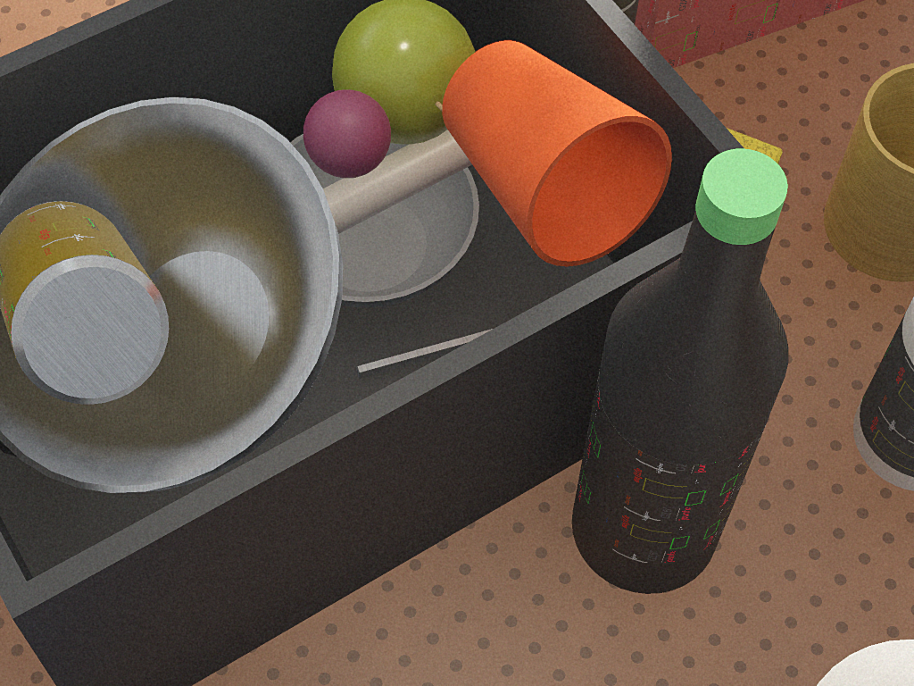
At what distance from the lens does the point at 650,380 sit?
0.637m

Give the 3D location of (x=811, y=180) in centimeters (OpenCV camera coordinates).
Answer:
(20.9, -9.5, 93.2)

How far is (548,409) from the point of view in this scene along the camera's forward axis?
75.7cm

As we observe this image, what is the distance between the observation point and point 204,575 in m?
0.682

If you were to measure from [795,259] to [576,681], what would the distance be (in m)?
0.282

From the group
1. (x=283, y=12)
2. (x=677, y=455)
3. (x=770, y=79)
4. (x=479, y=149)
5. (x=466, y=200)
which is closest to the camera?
(x=677, y=455)

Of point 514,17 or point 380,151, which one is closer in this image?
point 380,151

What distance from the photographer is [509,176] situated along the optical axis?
722 millimetres

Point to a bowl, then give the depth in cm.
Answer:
[216, 280], 78.9 cm

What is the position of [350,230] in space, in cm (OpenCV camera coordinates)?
(-6.1, -6.4, 90.1)

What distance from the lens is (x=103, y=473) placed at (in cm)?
73.6

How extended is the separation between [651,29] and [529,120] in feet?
0.803

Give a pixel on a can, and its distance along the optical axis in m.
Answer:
(78,305), 0.666 m

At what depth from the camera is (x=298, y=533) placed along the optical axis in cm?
70.4

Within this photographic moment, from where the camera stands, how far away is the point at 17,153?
792 millimetres

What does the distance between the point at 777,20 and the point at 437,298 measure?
0.945 ft

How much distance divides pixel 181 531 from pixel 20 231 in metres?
0.185

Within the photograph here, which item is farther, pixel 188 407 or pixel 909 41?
pixel 909 41

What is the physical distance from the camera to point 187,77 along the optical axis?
0.820 meters
